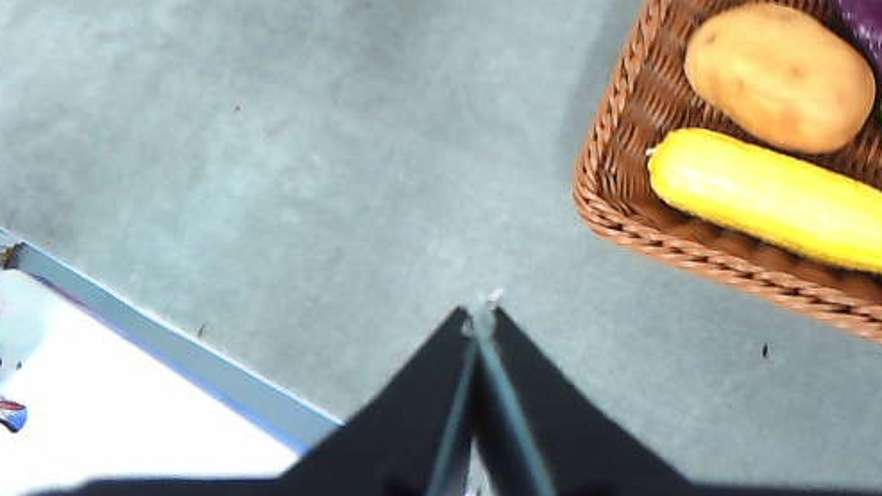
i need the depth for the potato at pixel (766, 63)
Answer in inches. 14.5 inches
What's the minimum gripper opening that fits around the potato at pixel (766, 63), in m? 0.057 metres
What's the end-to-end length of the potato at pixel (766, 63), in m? 0.086 metres
